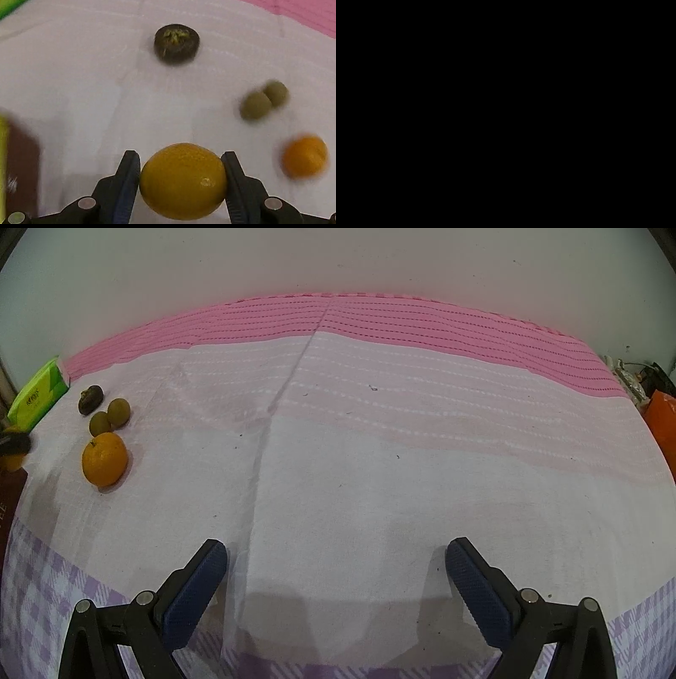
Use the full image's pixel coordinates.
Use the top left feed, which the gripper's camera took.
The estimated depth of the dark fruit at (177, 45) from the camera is 19.9cm.
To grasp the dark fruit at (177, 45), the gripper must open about 4.0cm.
